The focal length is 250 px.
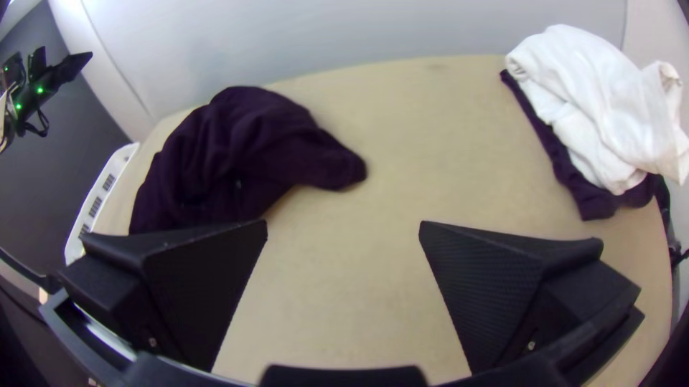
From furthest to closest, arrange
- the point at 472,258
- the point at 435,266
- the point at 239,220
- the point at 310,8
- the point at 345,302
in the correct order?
the point at 310,8, the point at 239,220, the point at 345,302, the point at 435,266, the point at 472,258

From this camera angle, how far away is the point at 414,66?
1.329ft

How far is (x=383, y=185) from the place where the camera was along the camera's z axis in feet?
0.866

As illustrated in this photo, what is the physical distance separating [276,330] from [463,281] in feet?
0.651

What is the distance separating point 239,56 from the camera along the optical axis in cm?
62.4

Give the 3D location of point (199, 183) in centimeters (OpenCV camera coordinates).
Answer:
(-16.0, 2.1, 23.7)

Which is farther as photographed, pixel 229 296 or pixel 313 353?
pixel 313 353

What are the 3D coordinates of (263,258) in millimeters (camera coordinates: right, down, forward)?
(-89, 103, 246)

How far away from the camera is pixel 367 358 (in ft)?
0.507

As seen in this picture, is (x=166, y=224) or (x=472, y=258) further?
(x=166, y=224)

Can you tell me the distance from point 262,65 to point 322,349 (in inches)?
26.84

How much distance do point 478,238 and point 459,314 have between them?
0.031 metres

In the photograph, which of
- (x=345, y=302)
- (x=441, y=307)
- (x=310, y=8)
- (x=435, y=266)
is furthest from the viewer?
(x=310, y=8)

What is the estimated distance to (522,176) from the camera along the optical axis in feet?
0.700

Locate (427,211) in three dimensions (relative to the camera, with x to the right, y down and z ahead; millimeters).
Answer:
(80, 46, 229)

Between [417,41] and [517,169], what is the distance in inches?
16.02

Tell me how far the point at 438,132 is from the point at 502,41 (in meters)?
0.383

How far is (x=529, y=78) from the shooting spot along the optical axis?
244 millimetres

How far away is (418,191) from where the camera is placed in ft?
0.808

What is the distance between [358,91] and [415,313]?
1.099 feet

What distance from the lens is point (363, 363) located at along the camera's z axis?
0.499 ft

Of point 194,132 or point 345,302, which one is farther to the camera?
point 194,132

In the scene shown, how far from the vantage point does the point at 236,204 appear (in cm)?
26.7
